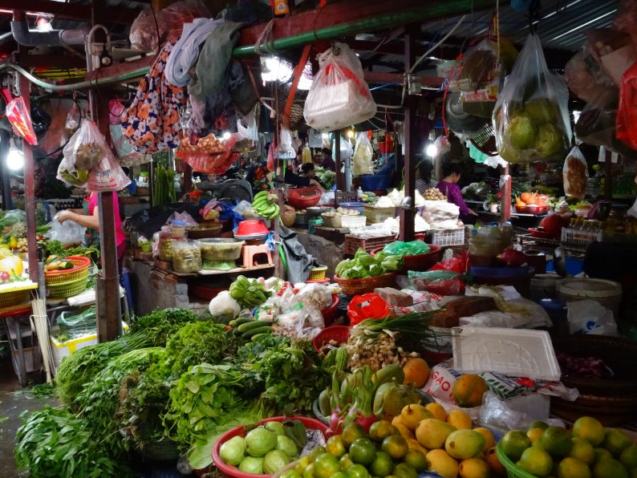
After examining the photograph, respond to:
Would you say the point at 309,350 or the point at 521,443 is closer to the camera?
the point at 521,443

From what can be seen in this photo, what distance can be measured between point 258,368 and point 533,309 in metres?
1.66

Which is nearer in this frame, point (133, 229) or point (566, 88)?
point (566, 88)

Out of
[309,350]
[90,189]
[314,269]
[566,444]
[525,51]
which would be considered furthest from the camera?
[314,269]

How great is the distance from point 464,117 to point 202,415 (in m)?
2.58

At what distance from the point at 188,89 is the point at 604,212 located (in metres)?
6.61

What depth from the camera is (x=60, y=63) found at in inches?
223

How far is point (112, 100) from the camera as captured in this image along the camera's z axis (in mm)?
6719

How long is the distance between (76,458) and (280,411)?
144cm

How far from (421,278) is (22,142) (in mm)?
4982

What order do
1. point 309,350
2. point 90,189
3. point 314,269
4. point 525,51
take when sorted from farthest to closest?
point 314,269
point 90,189
point 309,350
point 525,51

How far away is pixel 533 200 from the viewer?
11.4 m

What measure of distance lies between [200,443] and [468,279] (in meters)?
2.21

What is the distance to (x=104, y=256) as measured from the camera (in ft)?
16.1

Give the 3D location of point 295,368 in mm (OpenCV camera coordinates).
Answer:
(-135, 747, 3219)

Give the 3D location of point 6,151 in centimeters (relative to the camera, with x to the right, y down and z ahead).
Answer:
(-556, -156, 955)

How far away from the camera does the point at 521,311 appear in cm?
331

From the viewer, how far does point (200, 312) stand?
5.58 meters

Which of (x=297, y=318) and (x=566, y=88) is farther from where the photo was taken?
(x=297, y=318)

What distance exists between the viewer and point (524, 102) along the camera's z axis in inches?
103

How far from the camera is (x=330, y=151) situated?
16.6 meters

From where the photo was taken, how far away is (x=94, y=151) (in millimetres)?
4560

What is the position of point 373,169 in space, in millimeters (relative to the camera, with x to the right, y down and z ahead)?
(1484, -1898, 15107)
